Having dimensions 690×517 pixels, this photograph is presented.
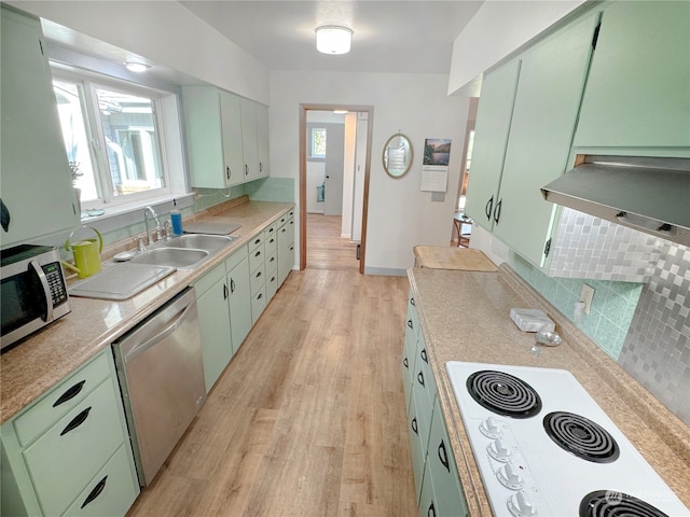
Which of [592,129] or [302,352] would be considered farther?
[302,352]

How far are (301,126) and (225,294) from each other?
104 inches

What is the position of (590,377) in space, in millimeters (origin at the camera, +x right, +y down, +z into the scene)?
(919, 446, 1231)

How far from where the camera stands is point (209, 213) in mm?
3377

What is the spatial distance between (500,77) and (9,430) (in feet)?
7.57

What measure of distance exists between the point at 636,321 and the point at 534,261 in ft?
1.24

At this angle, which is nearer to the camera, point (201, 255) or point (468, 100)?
point (201, 255)

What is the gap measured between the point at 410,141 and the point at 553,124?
3159mm

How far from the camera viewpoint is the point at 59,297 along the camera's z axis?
135 centimetres

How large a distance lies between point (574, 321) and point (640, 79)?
40.7 inches

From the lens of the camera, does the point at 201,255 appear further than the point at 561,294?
Yes

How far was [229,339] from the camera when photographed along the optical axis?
253cm

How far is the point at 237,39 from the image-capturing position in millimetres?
2895

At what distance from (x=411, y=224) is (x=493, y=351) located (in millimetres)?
3174

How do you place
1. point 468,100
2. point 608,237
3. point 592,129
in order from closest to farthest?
point 592,129 → point 608,237 → point 468,100

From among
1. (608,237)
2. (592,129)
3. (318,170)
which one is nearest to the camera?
(592,129)

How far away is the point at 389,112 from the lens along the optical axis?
4.04 m

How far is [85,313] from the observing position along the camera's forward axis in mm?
1440

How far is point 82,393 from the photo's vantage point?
1228 millimetres

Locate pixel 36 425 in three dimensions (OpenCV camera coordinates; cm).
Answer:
(-99, 54, 106)

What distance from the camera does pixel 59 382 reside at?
3.67 feet

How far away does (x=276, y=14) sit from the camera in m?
2.31

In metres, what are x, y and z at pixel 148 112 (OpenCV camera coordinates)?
(-1.62, -1.20, 2.70)
